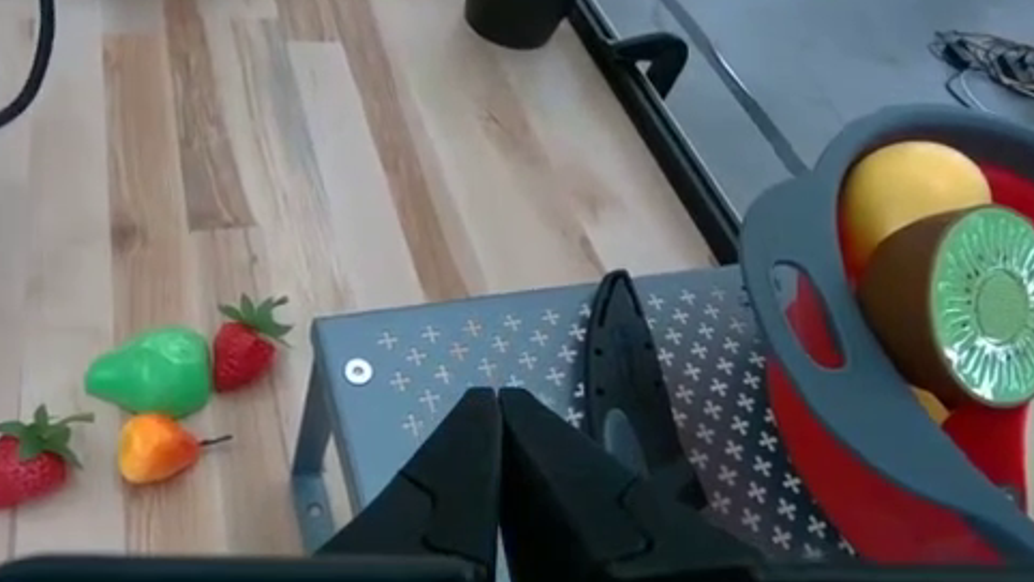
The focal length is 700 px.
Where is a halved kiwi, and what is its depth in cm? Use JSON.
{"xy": [962, 284], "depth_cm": 17.1}
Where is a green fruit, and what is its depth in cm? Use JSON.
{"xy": [153, 376], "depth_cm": 33.9}
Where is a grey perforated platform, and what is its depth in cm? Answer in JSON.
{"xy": [404, 357], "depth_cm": 23.9}
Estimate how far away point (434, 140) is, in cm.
51.3
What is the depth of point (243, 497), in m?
0.334
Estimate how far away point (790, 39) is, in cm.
251.8
